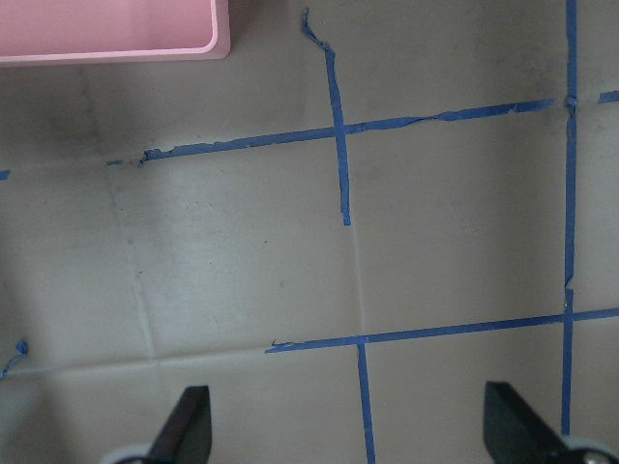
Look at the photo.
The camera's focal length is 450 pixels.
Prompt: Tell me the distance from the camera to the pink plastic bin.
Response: 449 mm

